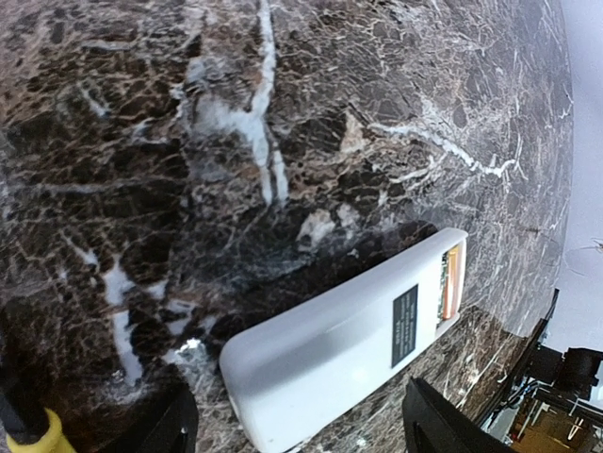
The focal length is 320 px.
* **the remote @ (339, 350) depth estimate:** 0.104 m
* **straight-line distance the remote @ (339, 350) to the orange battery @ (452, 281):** 0.079 m
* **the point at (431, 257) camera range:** 0.129 m
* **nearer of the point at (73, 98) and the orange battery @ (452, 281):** the point at (73, 98)
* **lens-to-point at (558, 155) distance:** 0.329 m
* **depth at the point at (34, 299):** 0.064 m
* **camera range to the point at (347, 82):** 0.106 m
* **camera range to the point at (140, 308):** 0.082 m
